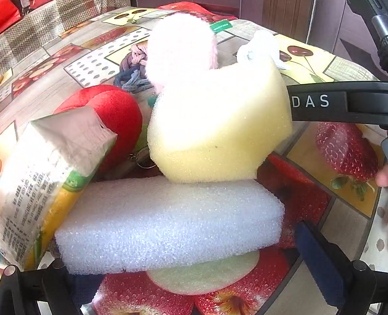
Which sits closer to the camera, the red plush at pixel column 115, row 111 or the white foam block at pixel column 171, row 225, in this frame?

The white foam block is in front.

From where the camera stands, is the fruit-print table at pixel column 345, row 214 or the pale yellow sponge at pixel column 222, row 128 closer?

The pale yellow sponge.

What's the depth to the spot at column 267, row 49?

Around 18.1 centimeters.

Is the spot at column 191, row 84 or the spot at column 155, row 233 the nearer one?

The spot at column 155, row 233 is closer.

Say the depth of the spot at column 266, row 127.

8.6 centimeters from the camera.

I need the actual distance from the white foam block at pixel column 171, row 225 to the red plush at pixel column 115, row 111, not the on-screen one.

Roughly 7.6 centimeters in a straight line.

Which has the larger distance to the camera, the spot at column 76, row 232 or the spot at column 229, row 89?

The spot at column 229, row 89 is the more distant one.

